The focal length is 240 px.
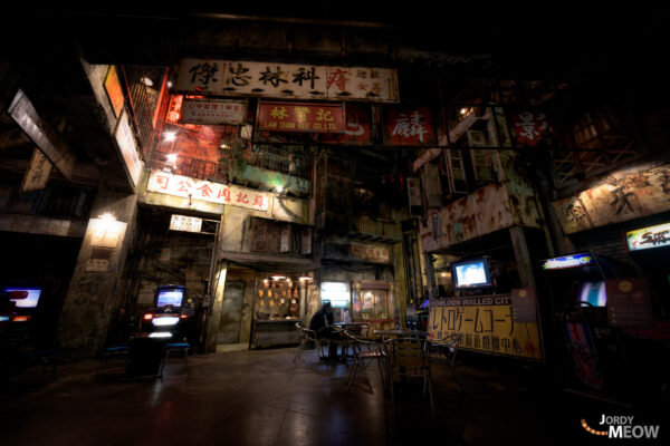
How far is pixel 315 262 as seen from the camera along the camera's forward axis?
12305 mm

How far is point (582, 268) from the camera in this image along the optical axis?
4.88 m

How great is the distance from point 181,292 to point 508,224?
454 inches

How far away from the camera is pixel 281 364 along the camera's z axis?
22.6 ft

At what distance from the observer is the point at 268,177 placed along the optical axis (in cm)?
1225

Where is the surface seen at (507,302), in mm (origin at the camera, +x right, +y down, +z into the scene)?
(4065, 1881, 5754)

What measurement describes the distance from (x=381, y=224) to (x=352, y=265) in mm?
3073

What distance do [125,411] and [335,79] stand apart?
250 inches

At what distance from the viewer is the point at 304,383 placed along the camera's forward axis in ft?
15.9

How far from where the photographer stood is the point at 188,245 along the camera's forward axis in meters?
11.7

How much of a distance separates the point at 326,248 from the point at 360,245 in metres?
2.27

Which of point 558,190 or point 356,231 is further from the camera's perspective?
point 356,231

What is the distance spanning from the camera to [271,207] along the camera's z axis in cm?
1209

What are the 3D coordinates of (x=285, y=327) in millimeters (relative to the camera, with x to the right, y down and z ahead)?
(-2235, 4696, 10984)

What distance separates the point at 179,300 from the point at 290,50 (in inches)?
371

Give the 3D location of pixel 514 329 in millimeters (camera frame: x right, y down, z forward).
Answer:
(4011, 2387, 5465)

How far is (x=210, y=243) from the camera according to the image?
1197 centimetres

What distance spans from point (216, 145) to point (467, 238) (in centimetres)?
1151

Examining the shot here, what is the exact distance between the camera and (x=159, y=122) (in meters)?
10.1

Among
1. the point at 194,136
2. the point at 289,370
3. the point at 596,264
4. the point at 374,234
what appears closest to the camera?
the point at 596,264

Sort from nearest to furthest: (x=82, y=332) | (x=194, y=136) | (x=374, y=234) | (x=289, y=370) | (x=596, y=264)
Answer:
(x=596, y=264), (x=289, y=370), (x=82, y=332), (x=194, y=136), (x=374, y=234)

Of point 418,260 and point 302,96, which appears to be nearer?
point 302,96

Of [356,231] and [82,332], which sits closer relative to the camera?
[82,332]
